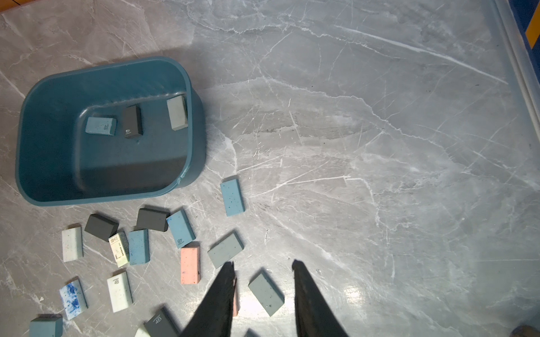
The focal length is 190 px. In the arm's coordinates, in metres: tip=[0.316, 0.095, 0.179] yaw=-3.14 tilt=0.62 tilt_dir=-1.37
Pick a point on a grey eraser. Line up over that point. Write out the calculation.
Grey eraser: pixel (229, 247)
Where the gripper would land: (282, 222)
Offset right in the picture ≈ -0.071 m
Offset up in the picture ≈ -0.032 m
Picture right, in the arm's axes = (cos(yaw), sin(yaw)) = (cos(-3.14), sin(-3.14)) = (-1.000, -0.002)
Picture up, in the arm's axes = (-sin(yaw), cos(yaw)) = (0.002, -1.000)
Move = offset right * picture right + offset up * picture up = -0.071 * (-1.000, -0.002) + (-0.032) * (0.002, -1.000) = (0.071, 0.032) m
Target = tip + move = (0.316, 0.095) + (0.071, 0.032) = (0.387, 0.127) m
Length of the move = sqrt(0.071^2 + 0.032^2) = 0.078 m
Lined up already (within 0.02 m)? 0.078 >= 0.02, so no
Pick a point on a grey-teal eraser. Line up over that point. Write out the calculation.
Grey-teal eraser: pixel (263, 288)
Where the gripper would land: (282, 222)
Offset right in the picture ≈ -0.024 m
Offset up in the picture ≈ -0.078 m
Picture right, in the arm's axes = (cos(yaw), sin(yaw)) = (cos(-3.14), sin(-3.14)) = (-1.000, -0.002)
Picture up, in the arm's axes = (-sin(yaw), cos(yaw)) = (0.002, -1.000)
Move = offset right * picture right + offset up * picture up = -0.024 * (-1.000, -0.002) + (-0.078) * (0.002, -1.000) = (0.024, 0.078) m
Target = tip + move = (0.316, 0.095) + (0.024, 0.078) = (0.340, 0.173) m
Length of the move = sqrt(0.024^2 + 0.078^2) = 0.082 m
Lined up already (within 0.02 m)? 0.082 >= 0.02, so no
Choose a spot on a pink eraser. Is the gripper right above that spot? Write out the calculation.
Pink eraser: pixel (190, 262)
Where the gripper would land: (282, 222)
Offset right in the picture ≈ -0.126 m
Offset up in the picture ≈ -0.053 m
Picture right, in the arm's axes = (cos(yaw), sin(yaw)) = (cos(-3.14), sin(-3.14)) = (-1.000, -0.002)
Picture up, in the arm's axes = (-sin(yaw), cos(yaw)) = (0.002, -1.000)
Move = offset right * picture right + offset up * picture up = -0.126 * (-1.000, -0.002) + (-0.053) * (0.002, -1.000) = (0.126, 0.053) m
Target = tip + move = (0.316, 0.095) + (0.126, 0.053) = (0.442, 0.148) m
Length of the move = sqrt(0.126^2 + 0.053^2) = 0.137 m
Lined up (within 0.02 m)? 0.137 >= 0.02, so no
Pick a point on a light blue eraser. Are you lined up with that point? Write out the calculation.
Light blue eraser: pixel (179, 223)
Where the gripper would land: (282, 222)
Offset right in the picture ≈ -0.145 m
Offset up in the picture ≈ -0.005 m
Picture right, in the arm's axes = (cos(yaw), sin(yaw)) = (cos(-3.14), sin(-3.14)) = (-1.000, -0.002)
Picture up, in the arm's axes = (-sin(yaw), cos(yaw)) = (0.002, -1.000)
Move = offset right * picture right + offset up * picture up = -0.145 * (-1.000, -0.002) + (-0.005) * (0.002, -1.000) = (0.145, 0.005) m
Target = tip + move = (0.316, 0.095) + (0.145, 0.005) = (0.461, 0.100) m
Length of the move = sqrt(0.145^2 + 0.005^2) = 0.145 m
Lined up (within 0.02 m)? 0.145 >= 0.02, so no
